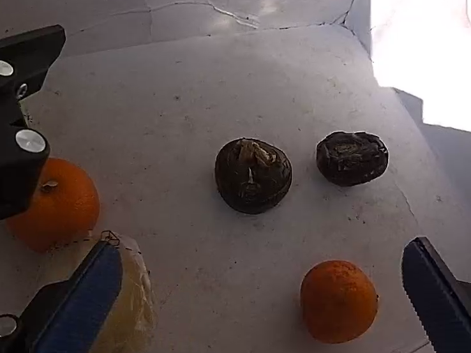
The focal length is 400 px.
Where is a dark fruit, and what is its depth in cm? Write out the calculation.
Location: (252, 171)
Endpoints: (215, 176), (291, 176)
Size in the image = 291 - 215 = 76 px
True size ≈ 3.9 cm
Depth = focal length × true size / size in the image = 400 × 3.9 / 76 = 20.5 cm
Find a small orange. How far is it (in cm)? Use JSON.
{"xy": [64, 209], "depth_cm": 14.8}
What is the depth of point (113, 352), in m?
0.12
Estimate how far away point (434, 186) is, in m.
0.24
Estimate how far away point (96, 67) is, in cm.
23.8
